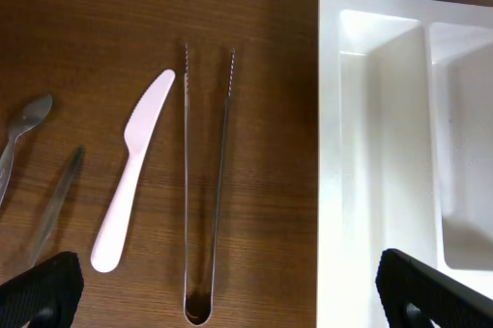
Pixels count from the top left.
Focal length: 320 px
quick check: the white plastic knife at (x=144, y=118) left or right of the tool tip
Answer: left
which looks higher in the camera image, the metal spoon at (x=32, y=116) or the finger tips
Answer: the metal spoon at (x=32, y=116)
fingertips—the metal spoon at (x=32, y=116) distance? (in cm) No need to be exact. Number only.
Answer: 24
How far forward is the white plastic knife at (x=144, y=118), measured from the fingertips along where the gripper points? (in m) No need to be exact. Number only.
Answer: 0.18
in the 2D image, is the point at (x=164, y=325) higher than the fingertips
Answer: no
